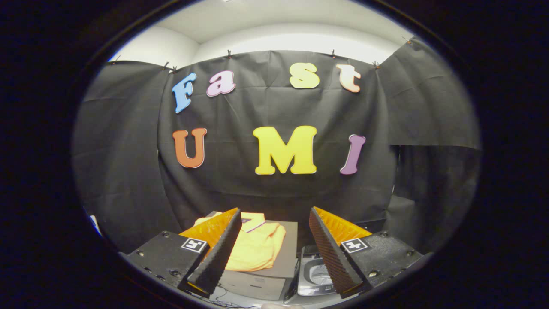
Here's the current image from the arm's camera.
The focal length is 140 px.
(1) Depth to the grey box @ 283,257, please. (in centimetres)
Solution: 28.8 cm
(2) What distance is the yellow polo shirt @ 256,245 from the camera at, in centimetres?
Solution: 30.9 cm
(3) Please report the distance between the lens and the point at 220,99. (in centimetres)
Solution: 79.1 cm
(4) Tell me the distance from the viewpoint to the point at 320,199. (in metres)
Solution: 0.841 m
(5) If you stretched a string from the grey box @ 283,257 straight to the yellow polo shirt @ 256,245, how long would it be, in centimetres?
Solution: 8.9 cm
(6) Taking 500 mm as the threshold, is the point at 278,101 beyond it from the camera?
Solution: yes
